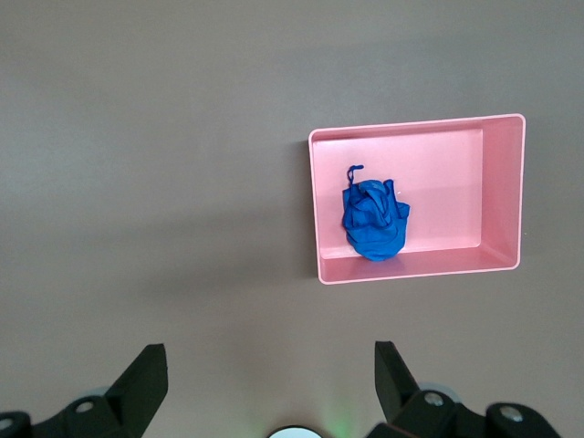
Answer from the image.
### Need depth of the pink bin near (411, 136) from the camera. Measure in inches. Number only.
24.0

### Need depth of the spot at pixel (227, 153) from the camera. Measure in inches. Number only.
24.2

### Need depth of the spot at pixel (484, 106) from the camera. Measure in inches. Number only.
23.6

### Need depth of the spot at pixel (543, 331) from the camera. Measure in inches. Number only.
26.8

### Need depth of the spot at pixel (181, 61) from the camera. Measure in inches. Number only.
23.1

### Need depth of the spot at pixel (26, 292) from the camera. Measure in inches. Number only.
26.2

